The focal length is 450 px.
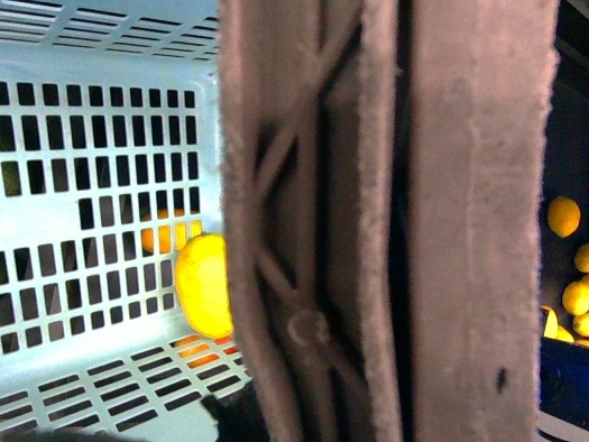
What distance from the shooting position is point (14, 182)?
0.279m

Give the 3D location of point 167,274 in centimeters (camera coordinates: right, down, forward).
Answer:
(-9.8, 4.1, 34.7)

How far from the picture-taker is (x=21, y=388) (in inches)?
11.36

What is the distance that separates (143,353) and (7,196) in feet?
0.463

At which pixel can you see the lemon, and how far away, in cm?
(204, 285), 32.7 cm

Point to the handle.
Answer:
(387, 223)

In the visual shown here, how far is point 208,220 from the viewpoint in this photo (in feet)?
1.178

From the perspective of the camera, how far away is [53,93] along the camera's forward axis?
29.0 cm

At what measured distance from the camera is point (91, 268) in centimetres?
31.3

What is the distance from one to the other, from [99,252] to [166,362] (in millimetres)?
91

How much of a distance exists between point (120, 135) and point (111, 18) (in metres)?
0.109

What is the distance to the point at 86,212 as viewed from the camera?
1.010ft

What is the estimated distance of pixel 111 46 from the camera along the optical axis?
27.2cm

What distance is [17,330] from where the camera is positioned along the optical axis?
0.956ft

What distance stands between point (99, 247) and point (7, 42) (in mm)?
137

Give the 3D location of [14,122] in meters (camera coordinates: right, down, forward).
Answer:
(-0.171, -0.060, 0.272)
